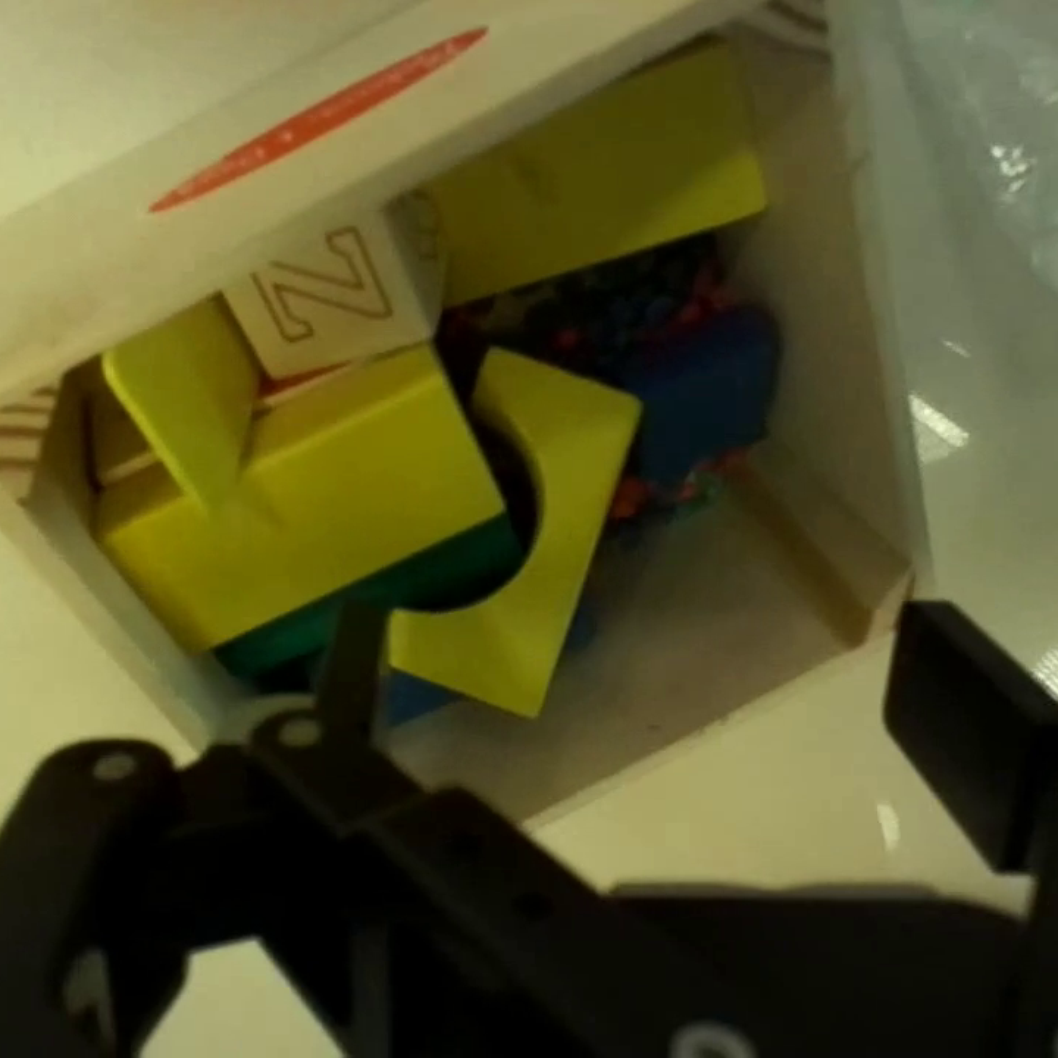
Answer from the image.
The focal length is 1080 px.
If the photo is trimmed a little at a time from the top, which of the rectangular yellow block located at column 629, row 174 or the slimmer yellow block located at column 368, row 482 gets cut off first?
A. the slimmer yellow block
B. the rectangular yellow block
B.
Turning the photo upside down by spinning it 180 degrees, on which side would the blue block located at column 701, row 384 appear, right or left?
A. right
B. left
B.
Reading the picture like a line of English text, which of the rectangular yellow block located at column 629, row 174 or the slimmer yellow block located at column 368, row 482 would you reach last?
A. the slimmer yellow block
B. the rectangular yellow block
B.
Would a person facing the camera see the slimmer yellow block located at column 368, row 482 to the left of the rectangular yellow block located at column 629, row 174?
A. no
B. yes
A.
In a NumPy image array indexed as img[row, col] with row 0 at the top, is the row index of the rectangular yellow block located at column 629, row 174 smaller than that of the slimmer yellow block located at column 368, row 482?
A. no
B. yes
B.
